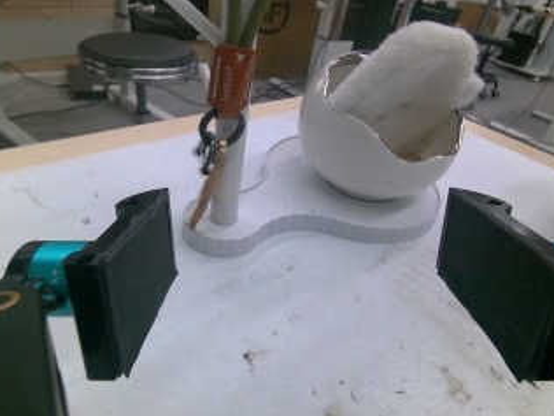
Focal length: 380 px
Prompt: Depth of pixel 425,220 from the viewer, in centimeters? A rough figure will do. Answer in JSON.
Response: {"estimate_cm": 32}

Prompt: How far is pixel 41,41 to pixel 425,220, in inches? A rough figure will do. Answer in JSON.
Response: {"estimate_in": 71}

